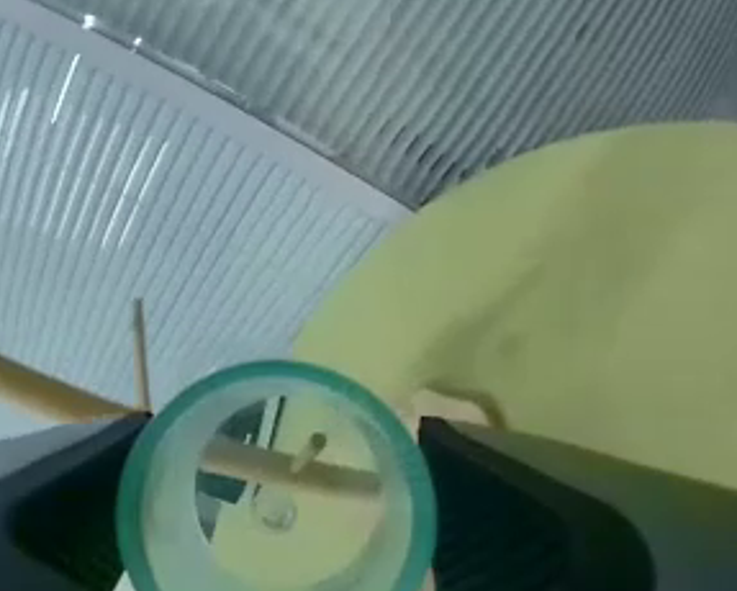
Looking at the spot at pixel (116, 14) and the spot at pixel (630, 330), what sits nearer the lens is the spot at pixel (630, 330).
Seen from the camera, the spot at pixel (199, 42) lies at a depth of 33.6 centimetres.
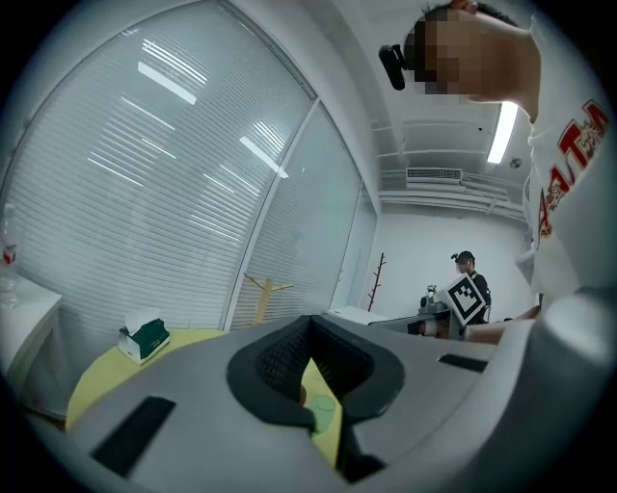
Looking at the spot at pixel (204, 292) and the spot at pixel (379, 272), what sits nearer the lens is the spot at pixel (204, 292).
Seen from the camera, the spot at pixel (273, 248) lies at a depth of 79.3 centimetres.
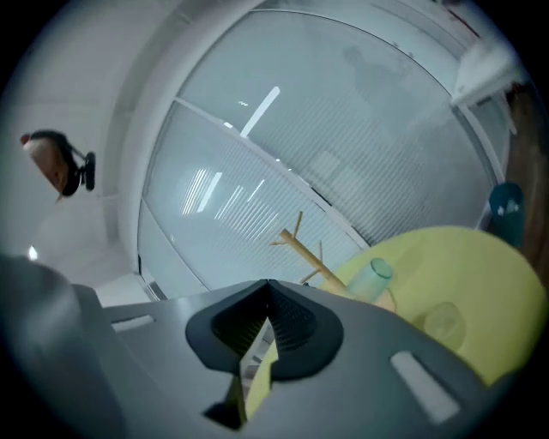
Looking at the spot at pixel (190, 255) and the spot at pixel (264, 114), what sits nearer the lens is the spot at pixel (264, 114).
Seen from the camera, the spot at pixel (350, 187) lies at a depth of 51.8 centimetres.
